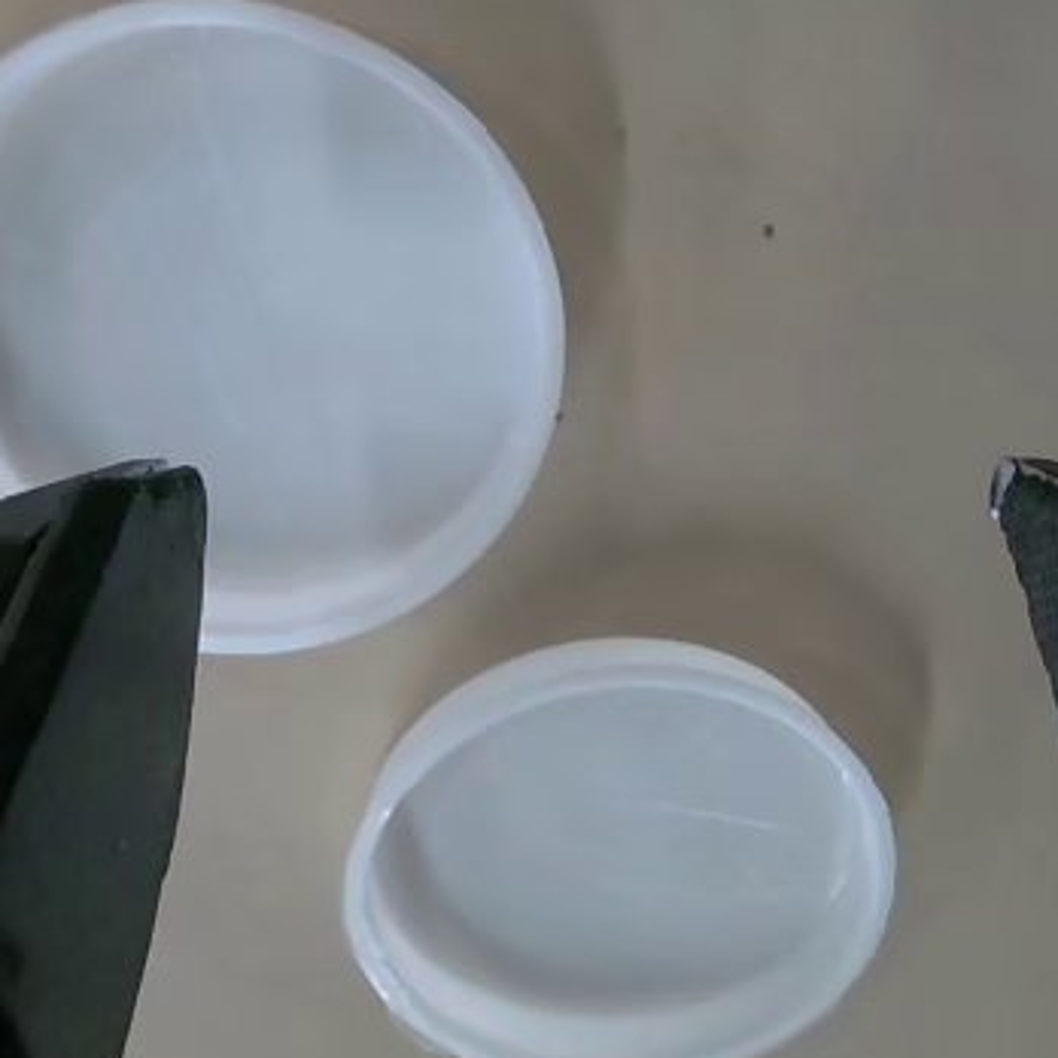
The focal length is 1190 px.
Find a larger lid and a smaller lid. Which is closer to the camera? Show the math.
Larger lid: pixel (223, 311), depth ~ 11.4 cm
Smaller lid: pixel (615, 855), depth ~ 13.7 cm
Depths: 11.4 < 13.7
Closer: larger lid
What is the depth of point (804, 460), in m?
0.122
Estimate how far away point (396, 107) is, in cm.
10.8
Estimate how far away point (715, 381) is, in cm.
11.8
